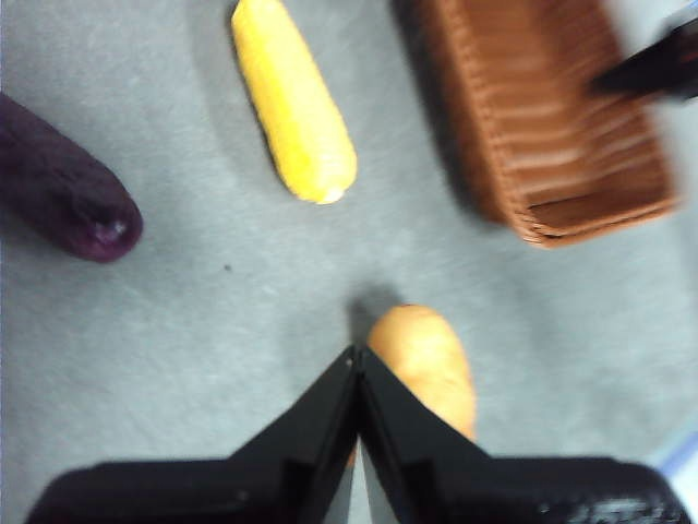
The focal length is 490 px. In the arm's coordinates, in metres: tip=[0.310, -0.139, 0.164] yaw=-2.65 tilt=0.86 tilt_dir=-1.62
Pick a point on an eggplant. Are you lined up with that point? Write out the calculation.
Eggplant: at (55, 185)
Spot straight below the gripper: (207, 403)
Gap right in the picture ≈ -0.082 m
Gap up in the picture ≈ 0.085 m
Picture right, in the arm's axes = (cos(yaw), sin(yaw)) = (cos(-2.65), sin(-2.65)) = (-0.882, -0.472)
Picture up, in the arm's axes = (-sin(yaw), cos(yaw)) = (0.472, -0.882)
Move = gap right · picture right + gap up · picture up = -0.082 · (-0.882, -0.472) + 0.085 · (0.472, -0.882) = (0.112, -0.036) m
New position = tip + move = (0.310, -0.139) + (0.112, -0.036) = (0.422, -0.175) m
Length of the move = √(0.112² + (-0.036)²) = 0.118 m
Lined up (within 0.02 m)? 0.118 ≥ 0.02, so no
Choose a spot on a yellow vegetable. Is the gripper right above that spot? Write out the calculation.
Yellow vegetable: at (309, 139)
Spot straight below the gripper: (207, 403)
Gap right in the picture ≈ 0.033 m
Gap up in the picture ≈ 0.144 m
Picture right, in the arm's axes = (cos(yaw), sin(yaw)) = (cos(-2.65), sin(-2.65)) = (-0.882, -0.472)
Picture up, in the arm's axes = (-sin(yaw), cos(yaw)) = (0.472, -0.882)
Move = gap right · picture right + gap up · picture up = 0.033 · (-0.882, -0.472) + 0.144 · (0.472, -0.882) = (0.039, -0.143) m
New position = tip + move = (0.310, -0.139) + (0.039, -0.143) = (0.349, -0.282) m
Length of the move = √(0.039² + (-0.143)²) = 0.148 m
Lined up (within 0.02 m)? 0.148 ≥ 0.02, so no
